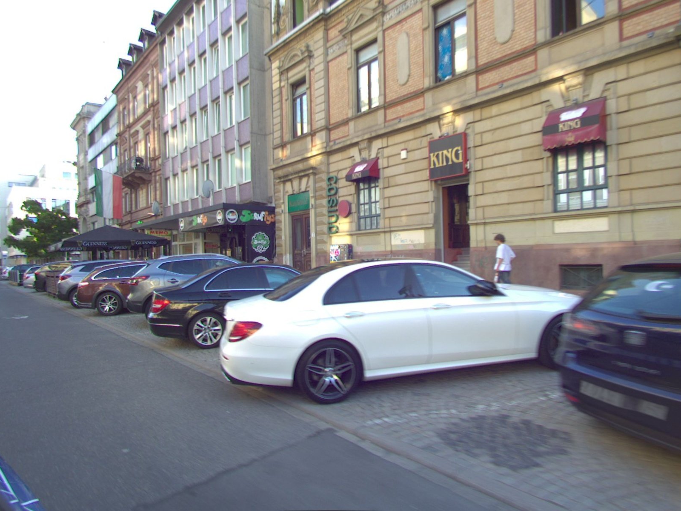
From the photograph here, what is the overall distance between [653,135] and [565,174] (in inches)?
69.0

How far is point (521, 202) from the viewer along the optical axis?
10.6m

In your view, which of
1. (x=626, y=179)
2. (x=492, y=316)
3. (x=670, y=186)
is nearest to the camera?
(x=492, y=316)

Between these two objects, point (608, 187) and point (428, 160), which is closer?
point (608, 187)

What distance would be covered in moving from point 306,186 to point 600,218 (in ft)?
33.8

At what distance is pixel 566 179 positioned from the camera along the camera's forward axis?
9874 mm

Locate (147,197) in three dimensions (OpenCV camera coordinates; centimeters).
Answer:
(-1466, -427, 3192)

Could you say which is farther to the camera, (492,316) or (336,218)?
(336,218)

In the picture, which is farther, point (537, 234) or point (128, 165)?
point (128, 165)

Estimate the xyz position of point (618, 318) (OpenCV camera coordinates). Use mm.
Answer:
(1939, 427, 3004)

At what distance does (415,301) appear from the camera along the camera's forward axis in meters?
4.64

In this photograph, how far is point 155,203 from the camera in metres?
30.1

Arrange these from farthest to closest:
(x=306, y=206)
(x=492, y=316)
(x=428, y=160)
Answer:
(x=306, y=206), (x=428, y=160), (x=492, y=316)

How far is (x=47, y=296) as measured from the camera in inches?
857

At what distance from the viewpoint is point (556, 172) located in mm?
10021

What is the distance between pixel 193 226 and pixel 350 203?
330 inches

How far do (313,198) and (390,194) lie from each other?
3.76m

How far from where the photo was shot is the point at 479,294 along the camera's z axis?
4.86 metres

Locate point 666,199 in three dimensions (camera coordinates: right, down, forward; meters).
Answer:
(6.36, -1.07, 8.42)

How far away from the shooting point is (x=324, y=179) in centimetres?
1593

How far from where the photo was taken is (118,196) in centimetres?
3156

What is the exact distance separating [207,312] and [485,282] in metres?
4.59

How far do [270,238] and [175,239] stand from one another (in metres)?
12.0
